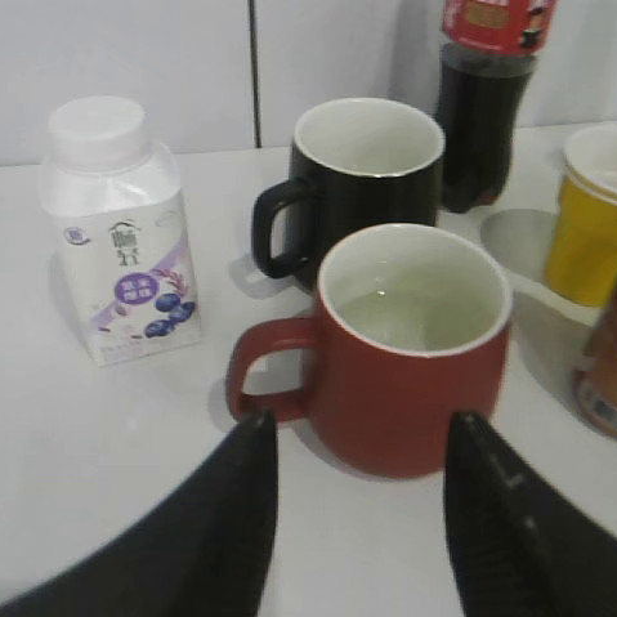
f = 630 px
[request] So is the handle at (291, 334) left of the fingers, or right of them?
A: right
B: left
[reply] B
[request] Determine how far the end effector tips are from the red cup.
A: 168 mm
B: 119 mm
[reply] A
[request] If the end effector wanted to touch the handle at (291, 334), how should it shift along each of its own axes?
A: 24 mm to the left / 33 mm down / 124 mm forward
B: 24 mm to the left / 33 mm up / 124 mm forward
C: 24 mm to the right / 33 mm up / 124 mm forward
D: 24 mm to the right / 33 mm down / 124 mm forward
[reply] A
